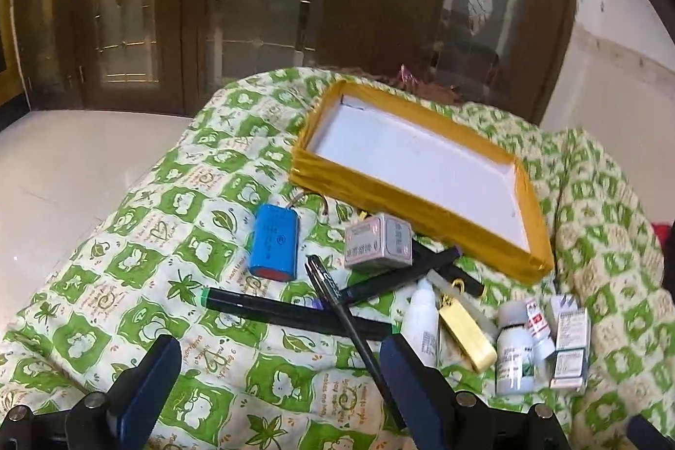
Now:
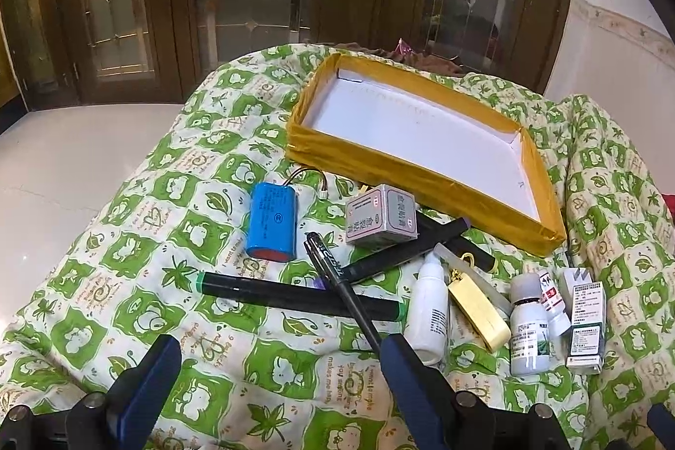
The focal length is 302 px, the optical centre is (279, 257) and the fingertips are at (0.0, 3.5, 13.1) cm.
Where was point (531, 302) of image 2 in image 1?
[517, 327]
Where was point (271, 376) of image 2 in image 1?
[270, 388]
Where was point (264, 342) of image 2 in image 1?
[266, 357]
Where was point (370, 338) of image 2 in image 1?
[364, 357]
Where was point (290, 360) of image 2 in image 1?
[289, 375]
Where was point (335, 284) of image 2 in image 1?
[333, 305]
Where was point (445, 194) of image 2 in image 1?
[440, 222]
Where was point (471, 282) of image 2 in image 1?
[460, 307]
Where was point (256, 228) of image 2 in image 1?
[259, 248]
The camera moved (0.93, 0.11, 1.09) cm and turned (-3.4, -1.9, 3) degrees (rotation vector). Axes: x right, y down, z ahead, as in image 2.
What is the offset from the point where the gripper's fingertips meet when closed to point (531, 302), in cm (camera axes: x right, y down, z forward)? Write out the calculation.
Match in image 1: (517, 327)
Lens distortion: too large to triangulate
Depth by eye ≈ 17.0 cm
Right of the camera ≈ 19.4 cm
Down from the camera ≈ 3.5 cm
From the fingertips = (right, down, depth) − fingertips = (19.4, 3.5, 17.0) − (0.0, 3.5, 13.1) = (19.4, 0.0, 3.9) cm
Is that point where the fingertips would close? no
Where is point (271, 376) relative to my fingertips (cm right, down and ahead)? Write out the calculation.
Match in image 1: (270, 388)
Lens distortion: too large to triangulate
Depth by eye ≈ 16.5 cm
Right of the camera ≈ -0.5 cm
Down from the camera ≈ 6.9 cm
From the fingertips = (right, down, depth) − fingertips = (-0.5, 6.9, 16.5) − (0.0, 3.5, 13.1) = (-0.5, 3.4, 3.4) cm
Is that point where the fingertips would close? no
